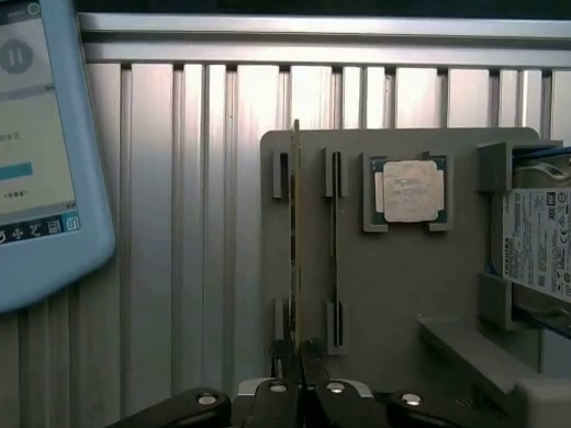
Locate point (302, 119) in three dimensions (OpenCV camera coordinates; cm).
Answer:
(1.3, -7.2, 32.6)

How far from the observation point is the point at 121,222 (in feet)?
1.060

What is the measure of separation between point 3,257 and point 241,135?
186mm

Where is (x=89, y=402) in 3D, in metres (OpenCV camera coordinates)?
(-0.152, 0.146, 0.329)

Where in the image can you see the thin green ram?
(294, 238)

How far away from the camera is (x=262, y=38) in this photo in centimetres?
32.6

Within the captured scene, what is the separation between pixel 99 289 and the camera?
1.065ft

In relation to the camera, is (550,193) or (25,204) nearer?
(550,193)

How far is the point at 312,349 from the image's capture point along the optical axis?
0.140 m

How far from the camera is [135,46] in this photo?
32.1 centimetres

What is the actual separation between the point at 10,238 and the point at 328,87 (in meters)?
0.252

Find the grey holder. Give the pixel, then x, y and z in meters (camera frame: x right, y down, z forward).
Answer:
(403, 304), at (0.088, 0.068, 0.327)

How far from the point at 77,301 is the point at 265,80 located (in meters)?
0.222

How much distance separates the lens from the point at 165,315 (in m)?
0.326

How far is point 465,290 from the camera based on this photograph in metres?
0.329

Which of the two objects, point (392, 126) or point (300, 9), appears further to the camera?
point (300, 9)

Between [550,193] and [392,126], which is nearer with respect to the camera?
[550,193]

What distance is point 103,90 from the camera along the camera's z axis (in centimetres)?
31.9

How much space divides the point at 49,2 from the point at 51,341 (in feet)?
0.813
